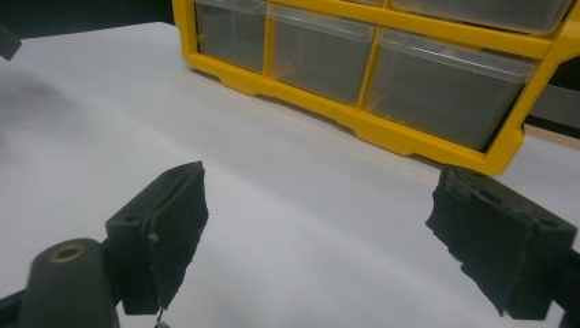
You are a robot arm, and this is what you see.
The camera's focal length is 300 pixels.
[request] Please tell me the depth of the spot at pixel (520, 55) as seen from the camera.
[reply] Looks like 0.209 m.
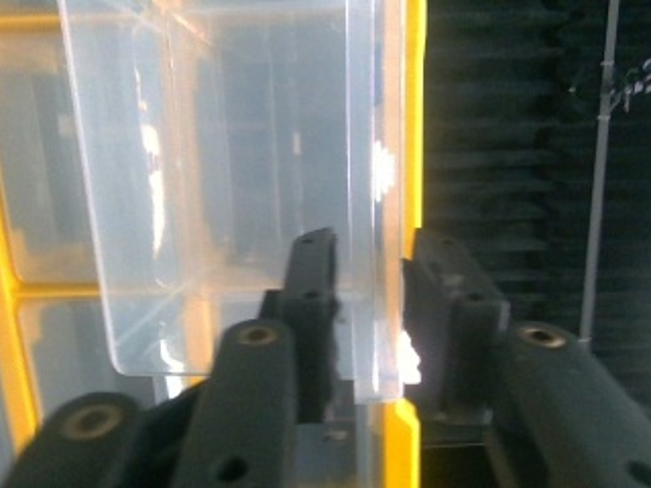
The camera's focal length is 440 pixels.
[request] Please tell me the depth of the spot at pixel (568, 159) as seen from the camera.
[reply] Looks like 2.177 m.
